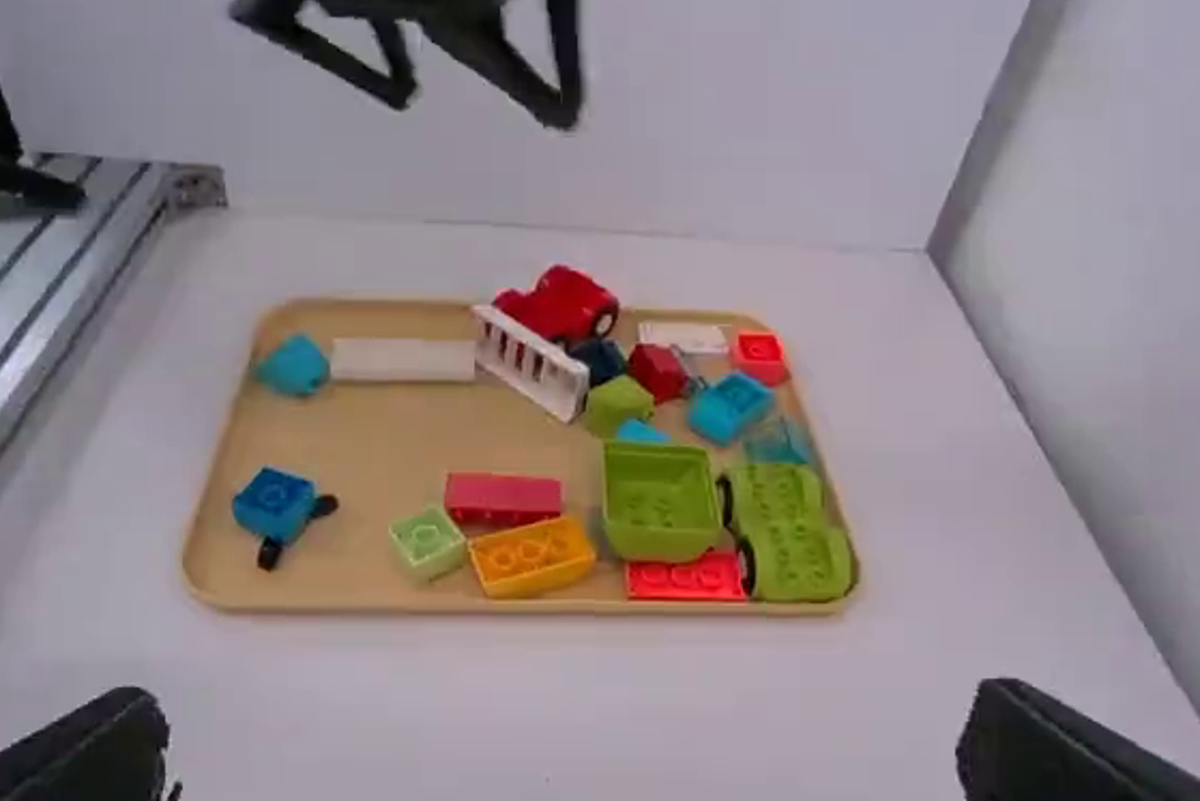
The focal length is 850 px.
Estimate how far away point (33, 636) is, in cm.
42.1
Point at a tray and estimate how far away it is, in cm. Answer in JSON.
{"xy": [368, 604], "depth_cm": 44.2}
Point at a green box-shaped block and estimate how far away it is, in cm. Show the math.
Pixel: (660, 499)
Opposite edges: (604, 502), (715, 502)
Size in pixels = 715 - 604 = 111 px
Physical size ≈ 6.3 cm
Depth = focal length × physical size / size in pixels = 850 × 6.3 / 111 = 48.2 cm
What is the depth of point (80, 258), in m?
0.60
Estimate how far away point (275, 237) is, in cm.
69.9
